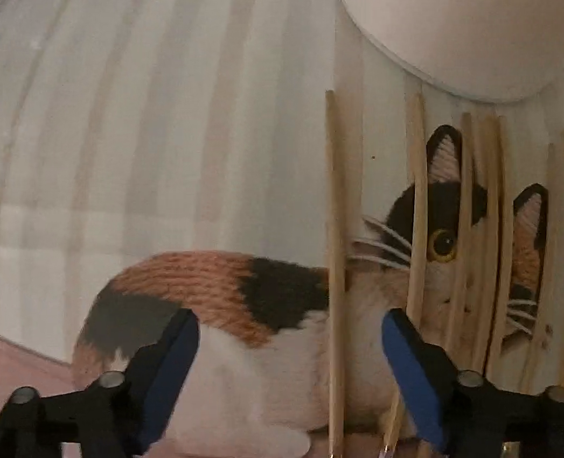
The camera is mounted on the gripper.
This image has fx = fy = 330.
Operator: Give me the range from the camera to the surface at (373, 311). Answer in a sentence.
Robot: The camera is 0.149 meters from the surface at (373, 311).
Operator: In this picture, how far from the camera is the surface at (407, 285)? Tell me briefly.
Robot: Somewhere near 0.149 meters.
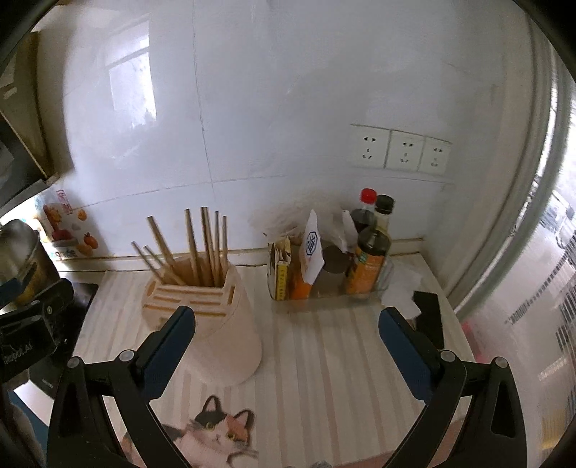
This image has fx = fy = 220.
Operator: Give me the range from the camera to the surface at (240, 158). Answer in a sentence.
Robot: The camera is 0.390 meters from the surface at (240, 158).
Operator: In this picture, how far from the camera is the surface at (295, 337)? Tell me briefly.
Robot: Somewhere near 0.420 meters.
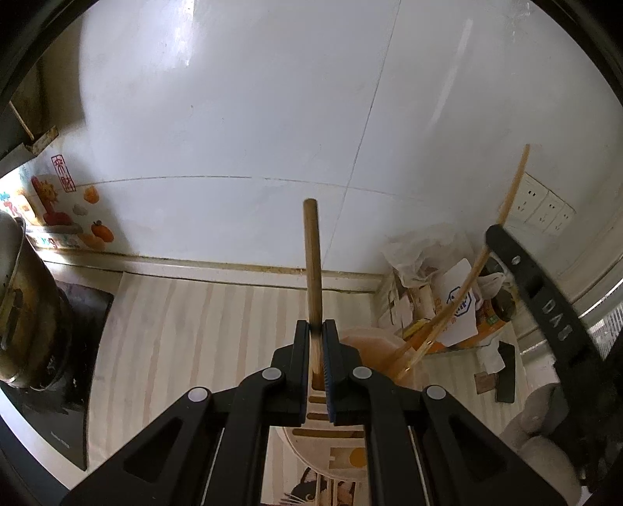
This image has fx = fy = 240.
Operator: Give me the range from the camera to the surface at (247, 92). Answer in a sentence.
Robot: The camera is 0.184 meters from the surface at (247, 92).
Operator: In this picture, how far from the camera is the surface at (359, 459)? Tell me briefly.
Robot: Somewhere near 0.146 meters.
